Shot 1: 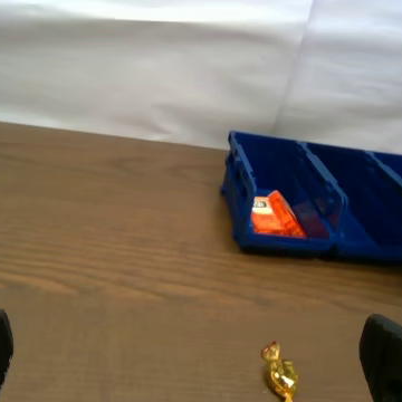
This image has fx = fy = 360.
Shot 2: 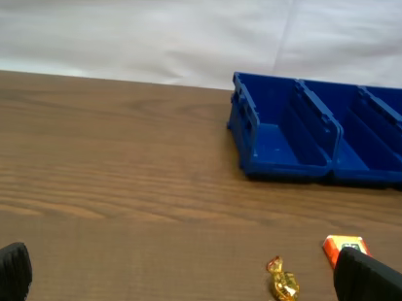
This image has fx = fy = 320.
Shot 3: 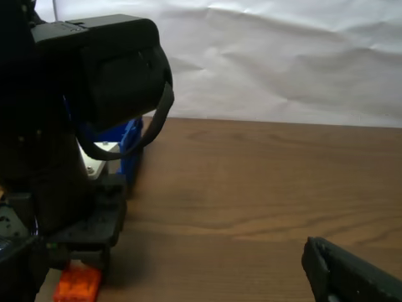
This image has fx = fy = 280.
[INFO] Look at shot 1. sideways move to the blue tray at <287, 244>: right 10 centimetres
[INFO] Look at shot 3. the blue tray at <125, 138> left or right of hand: left
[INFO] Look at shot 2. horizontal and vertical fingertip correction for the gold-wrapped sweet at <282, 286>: right 8 centimetres / down 15 centimetres
